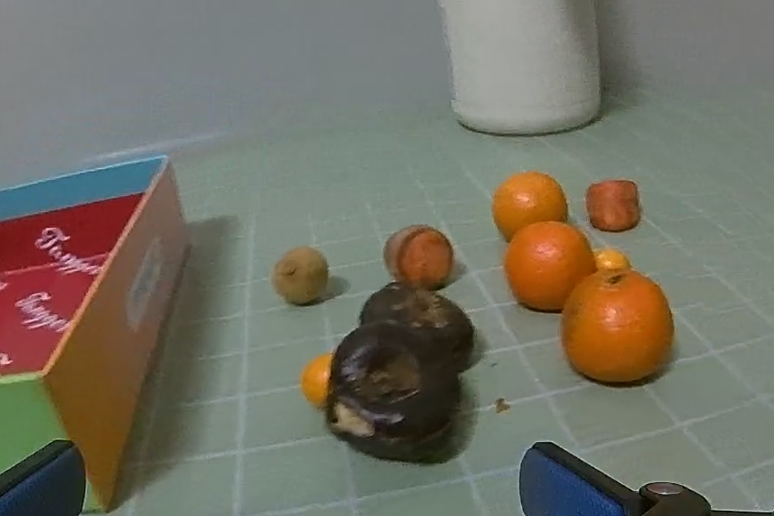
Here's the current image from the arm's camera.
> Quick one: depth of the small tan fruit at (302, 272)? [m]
Somewhere near 0.31 m.
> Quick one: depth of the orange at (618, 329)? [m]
Somewhere near 0.21 m.
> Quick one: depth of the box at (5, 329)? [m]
Somewhere near 0.34 m.
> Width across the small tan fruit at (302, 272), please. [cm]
That'd be about 3 cm.
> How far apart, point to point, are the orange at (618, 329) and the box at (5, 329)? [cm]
Just about 30 cm.
